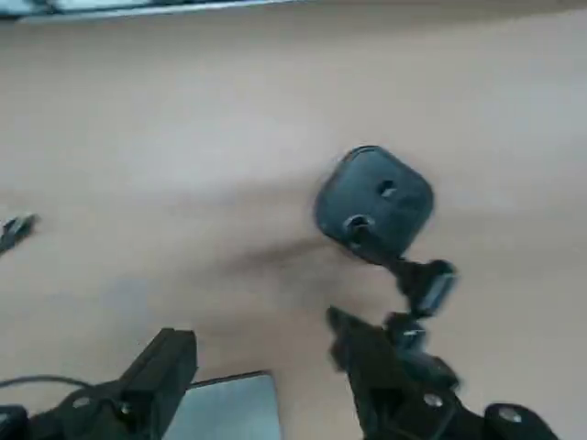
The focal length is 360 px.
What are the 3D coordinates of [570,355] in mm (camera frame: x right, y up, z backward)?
(386, -185, -494)

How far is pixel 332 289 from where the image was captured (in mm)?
447

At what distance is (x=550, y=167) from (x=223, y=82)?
421mm

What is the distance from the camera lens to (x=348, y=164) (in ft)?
1.344

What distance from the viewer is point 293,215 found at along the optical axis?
16.88 inches

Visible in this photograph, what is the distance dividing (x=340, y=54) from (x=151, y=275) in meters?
0.341

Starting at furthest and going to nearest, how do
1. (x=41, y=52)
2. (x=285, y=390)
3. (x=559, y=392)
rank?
(x=559, y=392) > (x=285, y=390) > (x=41, y=52)

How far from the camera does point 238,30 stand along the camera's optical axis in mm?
393

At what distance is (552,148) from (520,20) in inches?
6.30

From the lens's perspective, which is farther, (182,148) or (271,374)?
(271,374)

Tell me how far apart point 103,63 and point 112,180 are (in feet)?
0.416

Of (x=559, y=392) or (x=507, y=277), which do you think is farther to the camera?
(x=559, y=392)

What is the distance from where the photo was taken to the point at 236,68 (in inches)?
15.67

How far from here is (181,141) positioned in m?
0.404

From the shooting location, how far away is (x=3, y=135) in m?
0.385

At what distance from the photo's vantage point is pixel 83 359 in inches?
16.92

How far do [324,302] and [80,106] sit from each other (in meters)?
0.362

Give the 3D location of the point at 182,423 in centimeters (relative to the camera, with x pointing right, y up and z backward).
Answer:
(-14.3, -25.2, -44.3)

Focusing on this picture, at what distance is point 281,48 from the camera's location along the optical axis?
1.311 feet

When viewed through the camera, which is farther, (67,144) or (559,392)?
(559,392)

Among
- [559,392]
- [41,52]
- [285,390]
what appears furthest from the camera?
[559,392]

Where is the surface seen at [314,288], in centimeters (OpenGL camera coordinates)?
(2.2, -8.1, -44.5)

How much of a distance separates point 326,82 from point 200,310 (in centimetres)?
31.2
